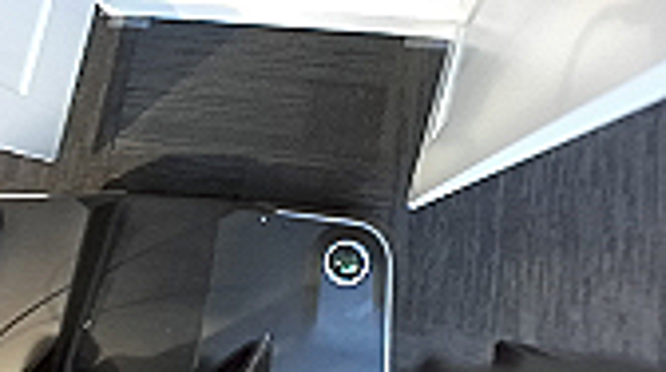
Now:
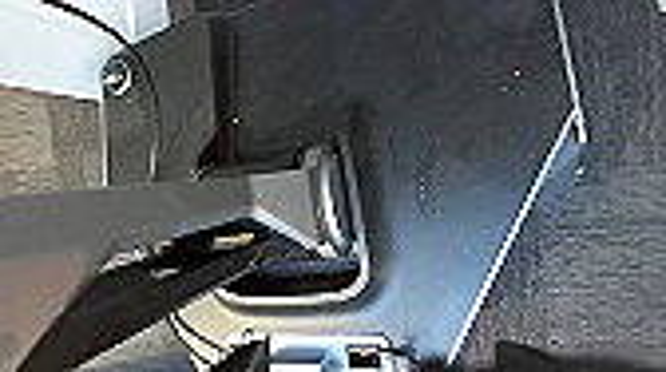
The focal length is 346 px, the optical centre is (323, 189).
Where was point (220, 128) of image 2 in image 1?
[62, 336]
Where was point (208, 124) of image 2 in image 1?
[52, 328]
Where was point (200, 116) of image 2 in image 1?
[43, 317]
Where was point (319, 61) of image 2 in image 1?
[190, 294]
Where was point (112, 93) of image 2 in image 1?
out of view
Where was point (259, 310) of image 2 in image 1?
out of view
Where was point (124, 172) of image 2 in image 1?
out of view
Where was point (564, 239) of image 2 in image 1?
out of view
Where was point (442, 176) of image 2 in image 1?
out of view
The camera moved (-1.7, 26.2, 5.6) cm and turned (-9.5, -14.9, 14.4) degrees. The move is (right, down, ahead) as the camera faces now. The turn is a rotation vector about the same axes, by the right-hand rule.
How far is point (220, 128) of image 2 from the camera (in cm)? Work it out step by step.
Match in image 1: (62, 336)
Lens distortion: small
Corrected for the turn = (62, 336) rotated by (9.5, 14.9, -14.4) degrees = (220, 297)
Parallax in y = 297 - 128 = 169 px
Pixels from centre = 297 - 189 = 108 px
Depth = (focal length * move down - pixels from centre * move ahead) / parallax = (346 * 26.2 - 108 * 5.6) / 169 = (9065.2 - 604.8) / 169 = 8460.4 / 169 = 50.1 cm
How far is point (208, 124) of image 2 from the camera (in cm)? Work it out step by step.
Match in image 1: (52, 328)
Lens distortion: small
Corrected for the turn = (52, 328) rotated by (9.5, 14.9, -14.4) degrees = (211, 293)
Parallax in y = 293 - 124 = 169 px
Pixels from centre = 293 - 189 = 104 px
Depth = (focal length * move down - pixels from centre * move ahead) / parallax = (346 * 26.2 - 104 * 5.6) / 169 = (9065.2 - 582.4) / 169 = 8482.8 / 169 = 50.2 cm
